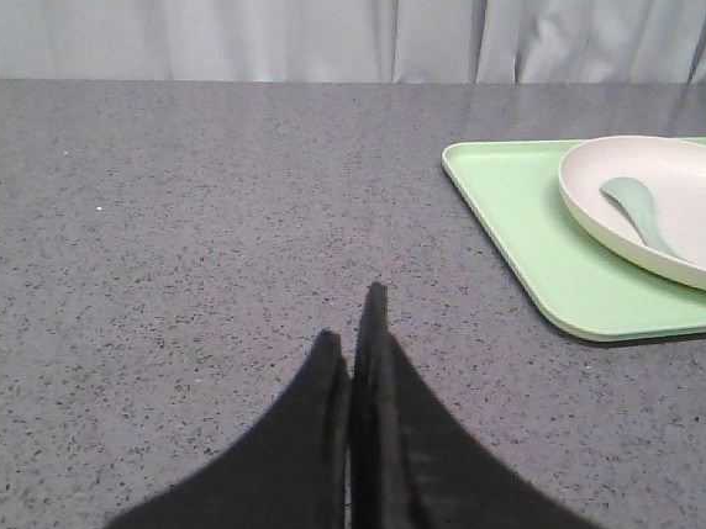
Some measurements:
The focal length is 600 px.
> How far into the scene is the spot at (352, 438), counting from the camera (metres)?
0.108 metres
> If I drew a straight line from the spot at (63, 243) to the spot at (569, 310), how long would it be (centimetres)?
34.4 centimetres
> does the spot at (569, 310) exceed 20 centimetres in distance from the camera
Yes
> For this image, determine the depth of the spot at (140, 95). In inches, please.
25.5 inches
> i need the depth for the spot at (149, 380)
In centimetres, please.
32.9 centimetres
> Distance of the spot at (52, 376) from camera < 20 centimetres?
No
